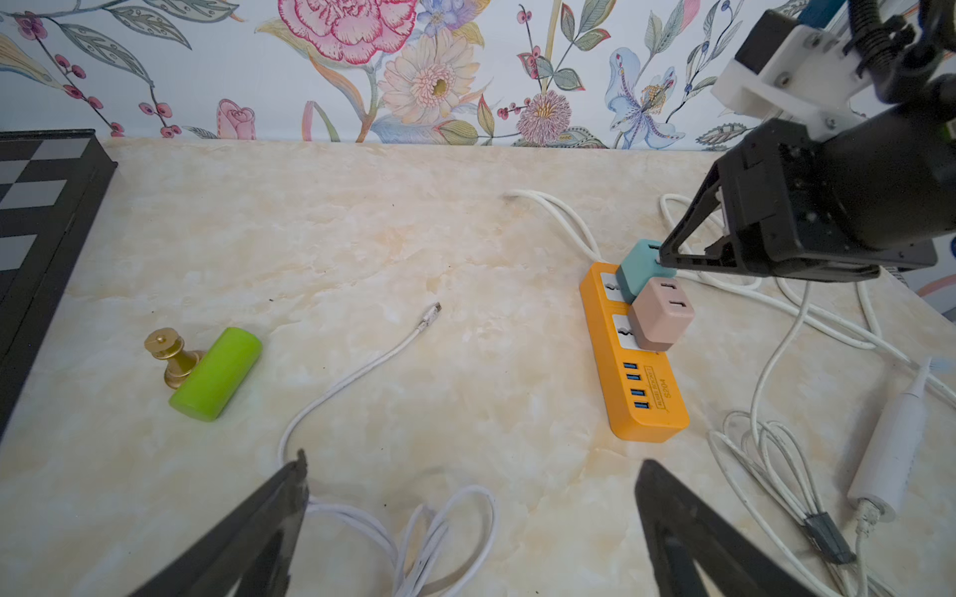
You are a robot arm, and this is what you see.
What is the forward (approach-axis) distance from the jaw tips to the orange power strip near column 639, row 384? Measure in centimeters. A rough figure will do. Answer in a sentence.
In the pointing direction, the distance still to close between the jaws and the orange power strip near column 639, row 384 is 14 centimeters.
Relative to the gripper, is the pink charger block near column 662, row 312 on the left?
Nope
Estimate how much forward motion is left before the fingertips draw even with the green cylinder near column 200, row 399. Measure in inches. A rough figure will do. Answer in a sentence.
To be level with the green cylinder near column 200, row 399, the gripper must still advance 4 inches.
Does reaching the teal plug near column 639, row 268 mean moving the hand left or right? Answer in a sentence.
In the photo, the teal plug near column 639, row 268 is found to the right of the gripper.
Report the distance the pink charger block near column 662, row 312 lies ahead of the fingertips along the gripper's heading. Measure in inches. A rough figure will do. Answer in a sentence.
The axial distance from the jaws to the pink charger block near column 662, row 312 is 6 inches.
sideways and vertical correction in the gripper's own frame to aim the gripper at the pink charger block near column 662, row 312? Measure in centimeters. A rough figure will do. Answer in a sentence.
In the gripper's own frame, pointing the fingers straight at the pink charger block near column 662, row 312 calls for a shift of 14 centimeters right and 4 centimeters down.
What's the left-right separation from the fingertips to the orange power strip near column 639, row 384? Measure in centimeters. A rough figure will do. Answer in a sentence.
To line the gripper up with the orange power strip near column 639, row 384, it needs to move 13 centimeters right.
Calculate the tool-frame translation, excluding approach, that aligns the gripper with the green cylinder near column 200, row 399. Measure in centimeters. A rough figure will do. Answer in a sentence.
The in-plane displacement from the gripper axis to the green cylinder near column 200, row 399 amounts to 18 centimeters left and 7 centimeters down.
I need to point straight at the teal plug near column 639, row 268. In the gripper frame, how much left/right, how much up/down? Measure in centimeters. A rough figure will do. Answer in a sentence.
The sideways and vertical offset from the gripper's axis to the teal plug near column 639, row 268 is 15 centimeters right and 3 centimeters down.
